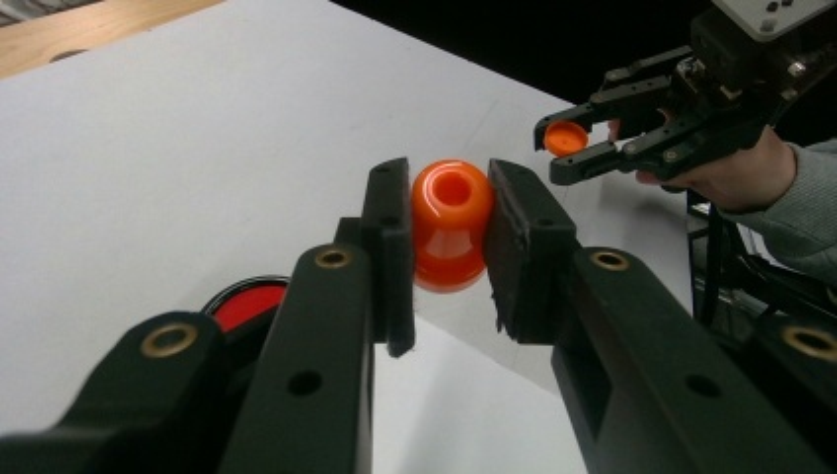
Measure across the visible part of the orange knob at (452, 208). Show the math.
Physical span ≈ 3.3 cm
Endpoints: (452, 160), (452, 291)
Apparent span = 291 - 160 = 131 px
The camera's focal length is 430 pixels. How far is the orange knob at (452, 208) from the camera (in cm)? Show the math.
Distance = focal length × physical span / apparent span = 430 × 3.3 / 131 = 10.8 cm
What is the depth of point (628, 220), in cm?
35.0
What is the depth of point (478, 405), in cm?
21.6
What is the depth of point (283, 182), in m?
0.288
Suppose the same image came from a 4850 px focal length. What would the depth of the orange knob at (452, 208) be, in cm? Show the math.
Distance = focal length × physical span / apparent span = 4850 × 3.3 / 131 = 122.2 cm
